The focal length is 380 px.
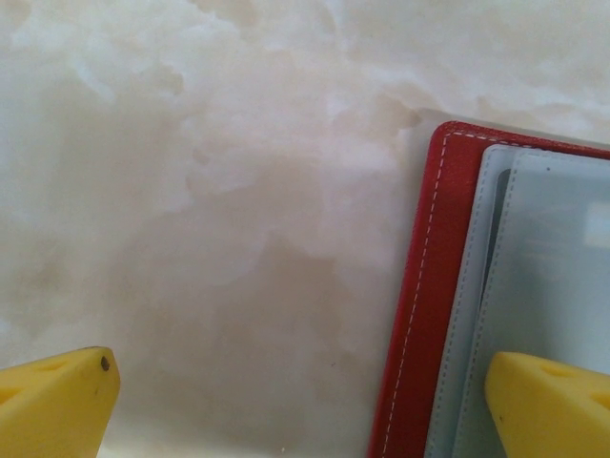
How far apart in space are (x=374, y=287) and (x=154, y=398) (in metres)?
0.070

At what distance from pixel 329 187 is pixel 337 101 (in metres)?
0.025

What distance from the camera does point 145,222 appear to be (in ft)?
0.357

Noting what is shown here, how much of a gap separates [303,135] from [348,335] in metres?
0.057

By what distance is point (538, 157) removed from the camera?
0.091 meters

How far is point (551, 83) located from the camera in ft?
0.339

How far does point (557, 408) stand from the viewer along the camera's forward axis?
7.1 cm

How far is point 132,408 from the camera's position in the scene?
0.107m

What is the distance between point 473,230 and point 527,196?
0.59 inches

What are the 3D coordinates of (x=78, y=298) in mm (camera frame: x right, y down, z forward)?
(-65, 19, 109)

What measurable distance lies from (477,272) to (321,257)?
4.0cm

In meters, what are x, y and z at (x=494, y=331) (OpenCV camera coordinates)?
(0.049, 0.025, 0.094)

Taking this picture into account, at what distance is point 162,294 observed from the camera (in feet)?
0.353

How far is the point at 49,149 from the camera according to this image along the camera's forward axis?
11.1cm

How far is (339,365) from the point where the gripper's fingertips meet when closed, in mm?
15

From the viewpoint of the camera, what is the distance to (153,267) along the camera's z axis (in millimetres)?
108

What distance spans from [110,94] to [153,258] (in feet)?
0.166

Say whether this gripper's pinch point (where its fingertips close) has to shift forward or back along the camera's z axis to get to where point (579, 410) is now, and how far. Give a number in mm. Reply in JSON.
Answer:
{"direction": "back", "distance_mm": 28}

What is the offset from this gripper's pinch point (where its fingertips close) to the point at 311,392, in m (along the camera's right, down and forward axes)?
(0.003, 0.010, 0.010)

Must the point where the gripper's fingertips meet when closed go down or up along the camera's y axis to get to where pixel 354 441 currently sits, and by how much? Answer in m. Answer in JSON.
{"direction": "down", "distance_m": 0.023}

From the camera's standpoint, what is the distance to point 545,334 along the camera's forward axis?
9.2 centimetres

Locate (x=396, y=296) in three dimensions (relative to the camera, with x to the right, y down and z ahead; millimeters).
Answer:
(27, 18, 104)
